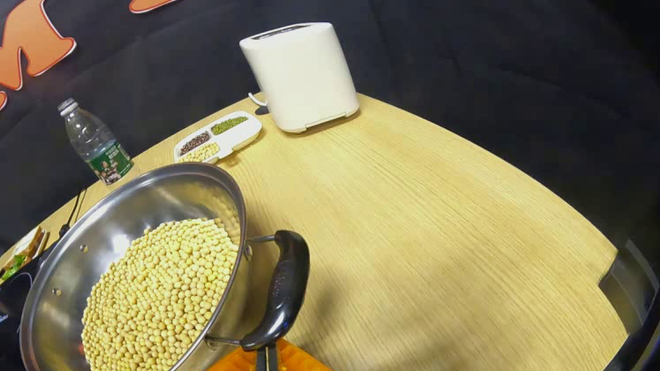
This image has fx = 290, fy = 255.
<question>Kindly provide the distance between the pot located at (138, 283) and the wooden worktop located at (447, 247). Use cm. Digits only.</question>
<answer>27.1</answer>
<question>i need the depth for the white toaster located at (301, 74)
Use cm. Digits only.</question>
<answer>32.1</answer>
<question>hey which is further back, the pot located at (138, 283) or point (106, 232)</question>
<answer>point (106, 232)</answer>
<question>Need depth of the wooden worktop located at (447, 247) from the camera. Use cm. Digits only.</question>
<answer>19.1</answer>
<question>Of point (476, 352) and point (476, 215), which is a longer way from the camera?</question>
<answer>point (476, 215)</answer>
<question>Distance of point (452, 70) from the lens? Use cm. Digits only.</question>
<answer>63.4</answer>
